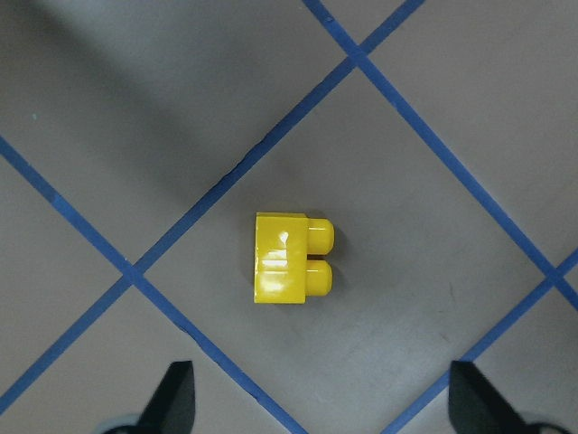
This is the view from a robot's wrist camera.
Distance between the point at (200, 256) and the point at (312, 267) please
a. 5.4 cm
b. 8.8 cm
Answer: b
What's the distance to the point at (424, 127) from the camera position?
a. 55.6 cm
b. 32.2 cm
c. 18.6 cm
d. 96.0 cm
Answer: b
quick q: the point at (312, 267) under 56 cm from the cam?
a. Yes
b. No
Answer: a
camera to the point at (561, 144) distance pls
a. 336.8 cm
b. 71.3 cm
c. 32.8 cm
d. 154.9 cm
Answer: c
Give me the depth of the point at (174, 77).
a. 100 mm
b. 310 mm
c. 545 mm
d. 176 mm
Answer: b
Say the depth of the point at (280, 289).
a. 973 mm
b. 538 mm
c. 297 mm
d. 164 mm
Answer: c
